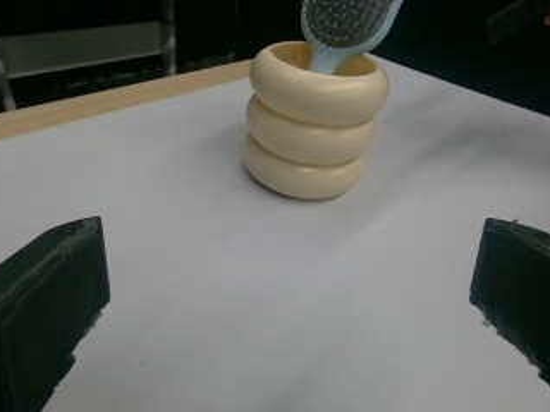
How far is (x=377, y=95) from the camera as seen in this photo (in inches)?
10.14

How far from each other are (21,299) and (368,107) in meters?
0.240

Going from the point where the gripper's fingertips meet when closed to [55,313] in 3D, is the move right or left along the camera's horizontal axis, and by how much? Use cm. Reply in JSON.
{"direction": "left", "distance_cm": 4.4}

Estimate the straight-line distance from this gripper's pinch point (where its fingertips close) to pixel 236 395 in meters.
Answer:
0.107

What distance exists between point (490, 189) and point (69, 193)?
36.7cm

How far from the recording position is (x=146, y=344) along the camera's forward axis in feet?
0.621

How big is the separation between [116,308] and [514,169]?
403mm

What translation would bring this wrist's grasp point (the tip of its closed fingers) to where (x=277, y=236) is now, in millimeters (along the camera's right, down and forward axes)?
(-2, 14, 153)

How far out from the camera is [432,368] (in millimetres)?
206

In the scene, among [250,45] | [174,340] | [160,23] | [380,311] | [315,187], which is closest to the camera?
[174,340]

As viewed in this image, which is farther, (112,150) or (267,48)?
(112,150)

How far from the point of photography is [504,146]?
0.438 metres

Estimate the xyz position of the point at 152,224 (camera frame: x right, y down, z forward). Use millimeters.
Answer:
(-86, 13, 257)

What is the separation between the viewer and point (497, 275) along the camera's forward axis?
0.080 m

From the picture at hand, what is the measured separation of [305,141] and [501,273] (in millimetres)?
195

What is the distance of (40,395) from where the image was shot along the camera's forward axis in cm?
6.3

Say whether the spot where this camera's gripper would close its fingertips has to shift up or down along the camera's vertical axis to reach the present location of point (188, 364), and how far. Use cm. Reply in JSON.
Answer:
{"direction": "down", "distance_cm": 7.2}

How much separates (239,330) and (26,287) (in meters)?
0.155

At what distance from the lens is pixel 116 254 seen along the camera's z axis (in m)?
0.230

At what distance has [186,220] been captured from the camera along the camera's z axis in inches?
10.44

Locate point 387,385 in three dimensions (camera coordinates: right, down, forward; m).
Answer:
(0.058, 0.092, 0.194)

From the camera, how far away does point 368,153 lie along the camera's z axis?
38.1 centimetres

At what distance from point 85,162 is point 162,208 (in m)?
0.088

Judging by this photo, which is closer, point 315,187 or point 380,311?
point 380,311

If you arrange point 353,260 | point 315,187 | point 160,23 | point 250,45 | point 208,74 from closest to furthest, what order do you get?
1. point 353,260
2. point 315,187
3. point 208,74
4. point 250,45
5. point 160,23

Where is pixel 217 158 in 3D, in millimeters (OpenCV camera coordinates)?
(-52, -42, 332)
